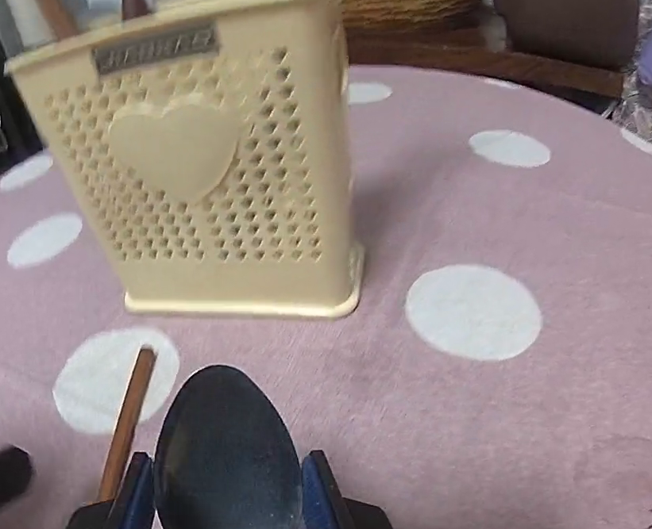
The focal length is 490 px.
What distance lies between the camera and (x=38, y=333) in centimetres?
25.7

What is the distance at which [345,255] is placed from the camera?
230 millimetres

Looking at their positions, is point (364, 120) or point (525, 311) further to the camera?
point (364, 120)

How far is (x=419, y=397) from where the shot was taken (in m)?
0.202

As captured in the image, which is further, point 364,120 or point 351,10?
point 351,10

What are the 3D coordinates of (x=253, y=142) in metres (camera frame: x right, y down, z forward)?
(-0.027, -0.050, 0.191)

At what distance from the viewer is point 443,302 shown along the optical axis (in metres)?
0.247

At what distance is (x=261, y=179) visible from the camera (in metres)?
0.201

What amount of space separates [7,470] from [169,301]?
14.1 cm

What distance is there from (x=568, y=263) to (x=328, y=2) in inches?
7.73

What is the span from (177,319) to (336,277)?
0.090 meters

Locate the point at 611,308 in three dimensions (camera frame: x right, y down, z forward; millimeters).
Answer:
(157, 17, 233)

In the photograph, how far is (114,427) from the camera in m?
0.199

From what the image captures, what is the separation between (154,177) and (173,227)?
30 millimetres

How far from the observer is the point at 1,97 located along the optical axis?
0.689 meters

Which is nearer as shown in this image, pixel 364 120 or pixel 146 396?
pixel 146 396

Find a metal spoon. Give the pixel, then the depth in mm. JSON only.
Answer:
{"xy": [231, 480], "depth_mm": 116}

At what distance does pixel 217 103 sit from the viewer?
0.581 ft
